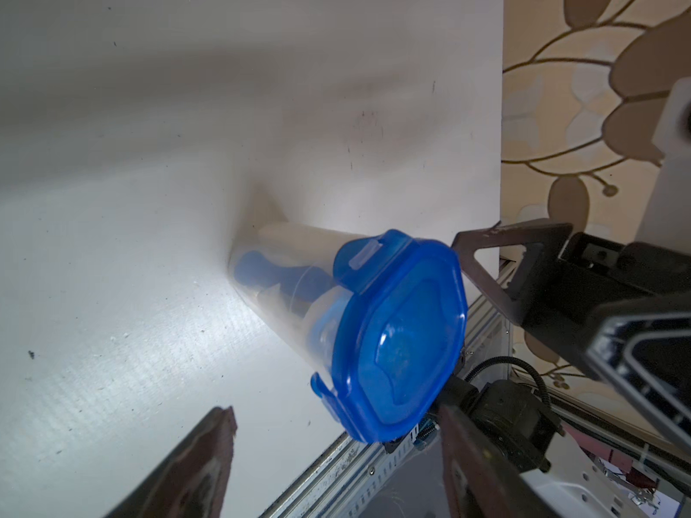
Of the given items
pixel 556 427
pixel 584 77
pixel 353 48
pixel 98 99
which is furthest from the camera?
pixel 584 77

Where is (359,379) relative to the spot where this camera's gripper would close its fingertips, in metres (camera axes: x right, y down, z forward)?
(0.009, -0.006, 0.017)

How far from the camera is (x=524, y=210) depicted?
546mm

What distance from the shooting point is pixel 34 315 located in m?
0.148

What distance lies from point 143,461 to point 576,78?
64.7 centimetres

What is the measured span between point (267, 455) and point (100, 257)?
215 mm

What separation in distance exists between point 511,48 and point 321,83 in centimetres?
40.5

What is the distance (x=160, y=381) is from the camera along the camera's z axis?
0.643 feet

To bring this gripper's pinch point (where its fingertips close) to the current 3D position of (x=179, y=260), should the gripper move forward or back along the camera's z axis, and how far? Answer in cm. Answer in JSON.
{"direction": "forward", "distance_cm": 9.4}

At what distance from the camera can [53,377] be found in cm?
15.8

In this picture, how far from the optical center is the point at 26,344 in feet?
0.487

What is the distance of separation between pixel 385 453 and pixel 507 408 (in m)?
0.164

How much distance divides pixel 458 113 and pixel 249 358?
35.3 centimetres

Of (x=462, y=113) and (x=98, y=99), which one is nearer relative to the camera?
(x=98, y=99)

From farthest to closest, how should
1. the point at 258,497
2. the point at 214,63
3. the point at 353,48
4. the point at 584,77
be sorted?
the point at 584,77
the point at 258,497
the point at 353,48
the point at 214,63

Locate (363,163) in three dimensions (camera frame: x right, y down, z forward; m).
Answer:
(0.017, -0.086, 0.279)

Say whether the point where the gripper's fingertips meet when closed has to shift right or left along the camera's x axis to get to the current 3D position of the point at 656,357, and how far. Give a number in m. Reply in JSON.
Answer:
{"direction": "right", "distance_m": 0.118}

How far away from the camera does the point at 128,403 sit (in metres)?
0.185

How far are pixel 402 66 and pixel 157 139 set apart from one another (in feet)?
0.771

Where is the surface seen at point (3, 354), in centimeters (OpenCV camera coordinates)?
(-17.8, 4.6, 14.3)

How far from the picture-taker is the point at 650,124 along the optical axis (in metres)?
0.393

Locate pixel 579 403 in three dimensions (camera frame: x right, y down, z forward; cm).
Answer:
(48.0, 27.9, 61.2)

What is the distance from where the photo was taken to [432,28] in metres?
0.306

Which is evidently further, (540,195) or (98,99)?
(540,195)

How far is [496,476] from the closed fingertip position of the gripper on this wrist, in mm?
48

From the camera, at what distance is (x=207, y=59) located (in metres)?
0.178
